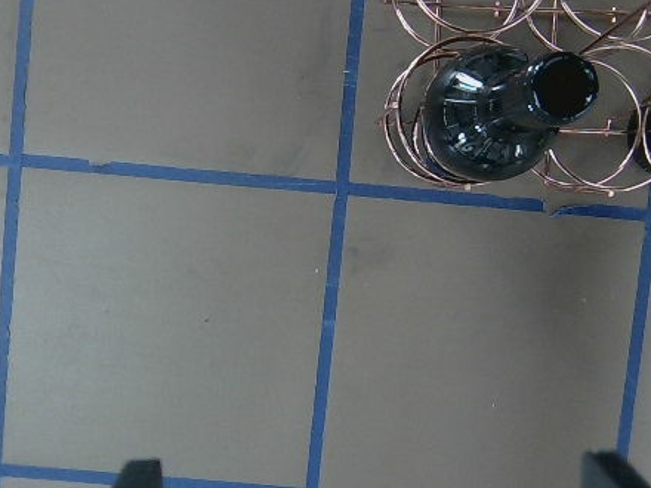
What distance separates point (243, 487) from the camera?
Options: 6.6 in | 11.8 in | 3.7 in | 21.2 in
21.2 in
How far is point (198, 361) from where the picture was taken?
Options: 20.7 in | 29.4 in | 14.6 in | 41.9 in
20.7 in
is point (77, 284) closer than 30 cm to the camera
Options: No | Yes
No
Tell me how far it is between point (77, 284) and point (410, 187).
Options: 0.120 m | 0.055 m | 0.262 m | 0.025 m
0.262 m
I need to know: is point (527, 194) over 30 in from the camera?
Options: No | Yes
No
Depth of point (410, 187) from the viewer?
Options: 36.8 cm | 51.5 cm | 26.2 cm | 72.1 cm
51.5 cm
